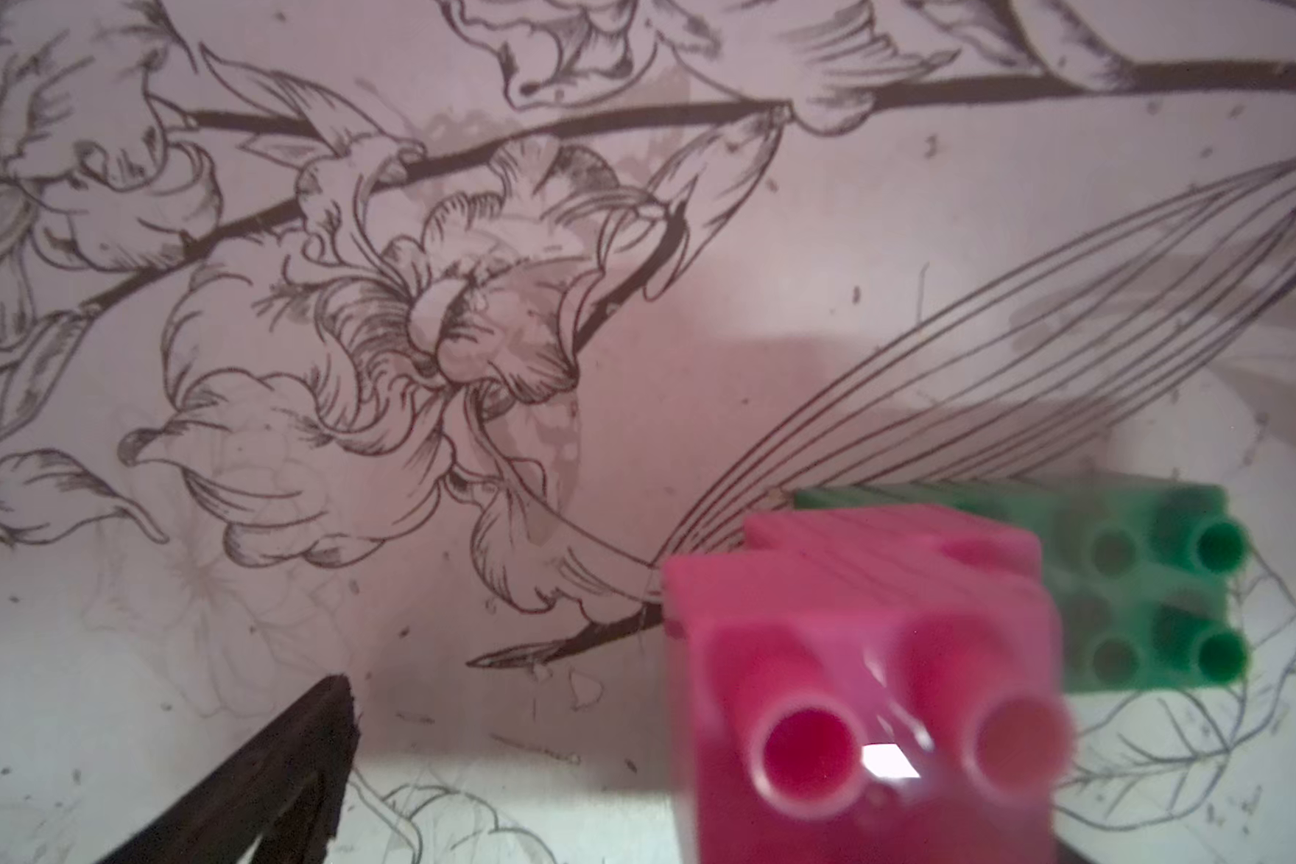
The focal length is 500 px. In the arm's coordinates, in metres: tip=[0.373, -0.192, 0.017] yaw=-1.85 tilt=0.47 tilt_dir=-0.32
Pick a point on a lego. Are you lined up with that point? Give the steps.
Lego: pixel (870, 720)
Where the gripper would land: (600, 691)
Error right in the image ~ 0.023 m
Error up in the image ~ 0.025 m (measured parallel to the ground, though from here the point appears below the landing spot)
Image right, in the arm's axes = (cos(yaw), sin(yaw)) = (cos(-1.85), sin(-1.85)) = (-0.276, -0.961)
Image up, in the arm's axes = (-sin(yaw), cos(yaw)) = (0.961, -0.276)
Move = error right * image right + error up * image up = 0.023 * (-0.276, -0.961) + 0.025 * (0.961, -0.276) = (0.018, -0.029) m
Goal = tip + move = (0.373, -0.192) + (0.018, -0.029) = (0.391, -0.221) m
Distance to move = sqrt(0.018**2 + (-0.029)**2) = 0.034 m
Lined up (within 0.02 m)? 0.034 >= 0.02, so no
